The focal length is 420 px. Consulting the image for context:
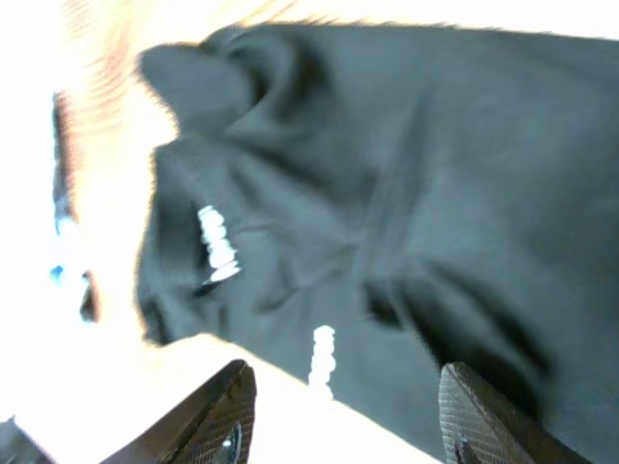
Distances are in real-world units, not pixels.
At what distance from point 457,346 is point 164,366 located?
12.23 inches

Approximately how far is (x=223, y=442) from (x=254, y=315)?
17.6 cm

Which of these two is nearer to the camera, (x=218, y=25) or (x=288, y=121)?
(x=288, y=121)

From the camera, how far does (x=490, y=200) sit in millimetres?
137

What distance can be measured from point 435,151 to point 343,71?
84 mm

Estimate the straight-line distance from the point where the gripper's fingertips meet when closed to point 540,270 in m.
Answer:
0.08

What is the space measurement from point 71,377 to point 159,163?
461 millimetres

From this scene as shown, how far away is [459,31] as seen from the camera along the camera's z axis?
168 millimetres

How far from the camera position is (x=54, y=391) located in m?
0.62

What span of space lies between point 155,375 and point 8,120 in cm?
38.9

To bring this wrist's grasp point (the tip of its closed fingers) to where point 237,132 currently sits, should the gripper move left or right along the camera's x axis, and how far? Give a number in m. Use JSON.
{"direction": "left", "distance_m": 0.041}

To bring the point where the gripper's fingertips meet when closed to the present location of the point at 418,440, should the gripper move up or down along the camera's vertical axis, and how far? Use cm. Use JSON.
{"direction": "down", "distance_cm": 7.5}

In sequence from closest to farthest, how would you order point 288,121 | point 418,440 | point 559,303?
point 559,303 → point 288,121 → point 418,440

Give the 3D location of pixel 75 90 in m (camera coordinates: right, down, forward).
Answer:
(-0.226, -0.137, 0.424)

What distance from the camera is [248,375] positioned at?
9.2 cm

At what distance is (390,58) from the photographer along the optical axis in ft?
0.63

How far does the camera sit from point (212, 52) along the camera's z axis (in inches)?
8.57

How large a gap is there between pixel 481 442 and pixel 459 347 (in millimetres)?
92

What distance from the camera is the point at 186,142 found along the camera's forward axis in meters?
0.21

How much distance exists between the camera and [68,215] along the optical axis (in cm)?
47.6

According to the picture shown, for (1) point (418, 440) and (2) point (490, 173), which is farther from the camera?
(1) point (418, 440)

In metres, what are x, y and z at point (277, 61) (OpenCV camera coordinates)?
(-0.014, -0.081, 0.200)

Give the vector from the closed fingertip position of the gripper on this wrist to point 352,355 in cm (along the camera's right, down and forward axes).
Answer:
(1.6, 3.3, 13.4)

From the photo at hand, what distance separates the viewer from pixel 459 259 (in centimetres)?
14.7

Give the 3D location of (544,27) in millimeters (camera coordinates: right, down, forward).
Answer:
(88, -77, 148)

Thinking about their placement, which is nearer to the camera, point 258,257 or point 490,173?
point 490,173

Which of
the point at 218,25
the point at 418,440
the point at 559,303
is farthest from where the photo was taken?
the point at 218,25
